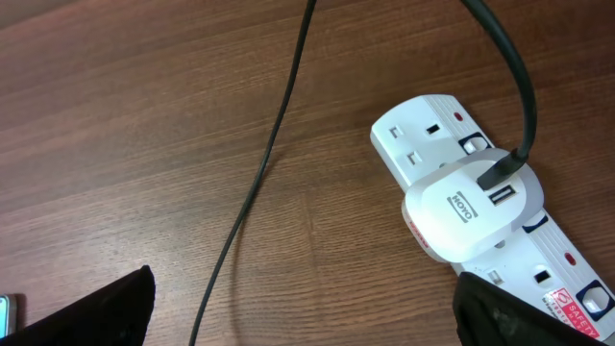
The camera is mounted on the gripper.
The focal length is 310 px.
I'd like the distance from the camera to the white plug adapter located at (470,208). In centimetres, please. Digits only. 16.3
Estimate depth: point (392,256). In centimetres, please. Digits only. 21.8
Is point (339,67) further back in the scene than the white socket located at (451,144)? yep
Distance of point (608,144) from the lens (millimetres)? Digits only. 211
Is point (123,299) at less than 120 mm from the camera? yep
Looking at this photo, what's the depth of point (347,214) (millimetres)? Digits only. 232
